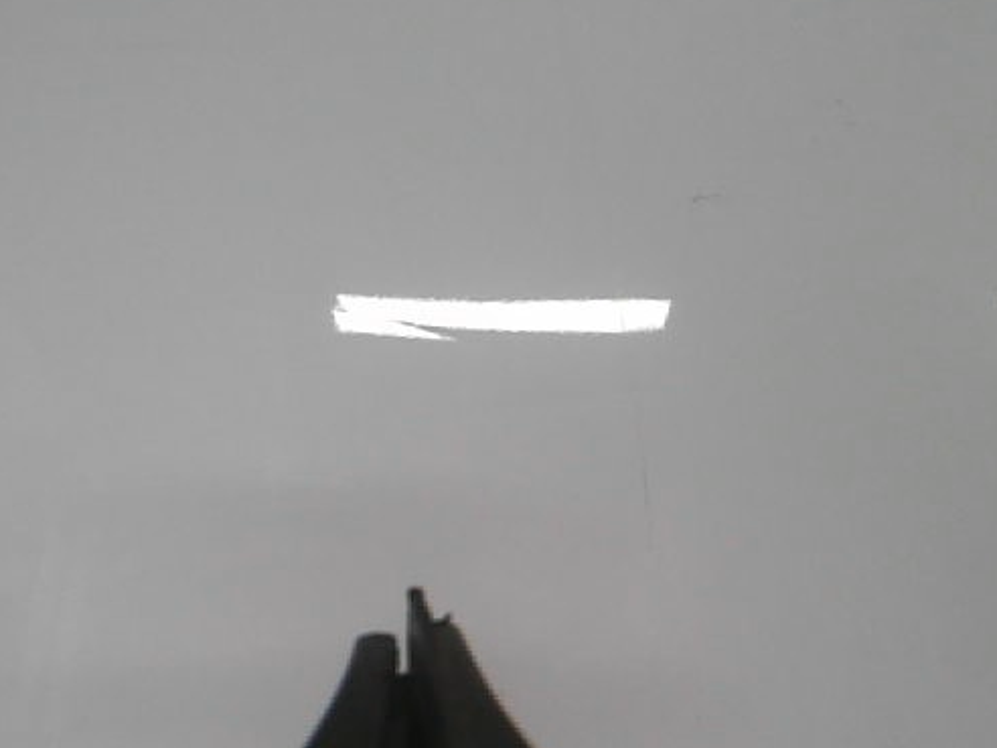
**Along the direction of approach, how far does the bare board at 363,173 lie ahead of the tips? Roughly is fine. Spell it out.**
two hundred forty-five millimetres

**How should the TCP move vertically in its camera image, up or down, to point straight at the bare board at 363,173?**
up

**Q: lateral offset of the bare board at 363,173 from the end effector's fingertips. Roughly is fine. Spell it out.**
left: fifteen millimetres

